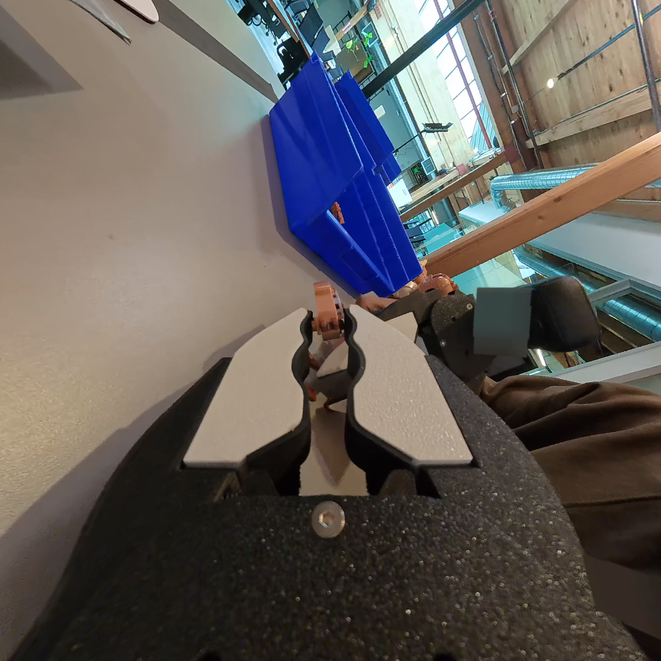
lens-to-spot at (581, 34) distance (centimeters) = 297.6
range the spot at (581, 34) to the spot at (219, 205) (centimeters) = 498.3
the spot at (45, 503) distance from viewpoint (centimeters) = 8.1
depth to the spot at (409, 436) (centimeters) = 6.9
the spot at (389, 34) camera distance (centimeters) = 483.3
the spot at (389, 34) to the spot at (413, 453) dist (centimeters) = 711.3
closer to camera (the spot at (593, 334) vs the spot at (219, 205)) = spot at (593, 334)
